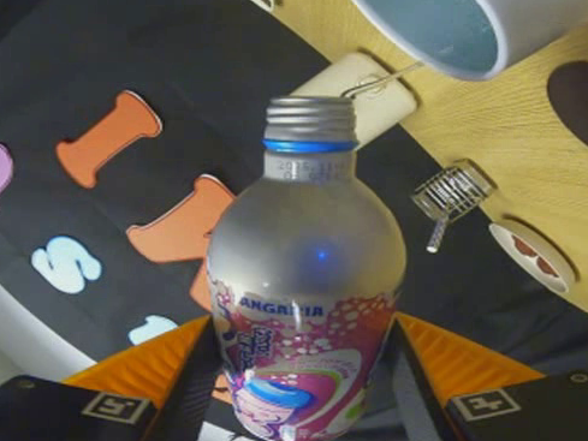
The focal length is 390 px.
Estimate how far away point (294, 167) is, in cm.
10.7
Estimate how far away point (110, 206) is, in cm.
72.8
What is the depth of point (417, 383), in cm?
8.9
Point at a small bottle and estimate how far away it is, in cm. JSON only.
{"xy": [309, 256], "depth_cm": 9.9}
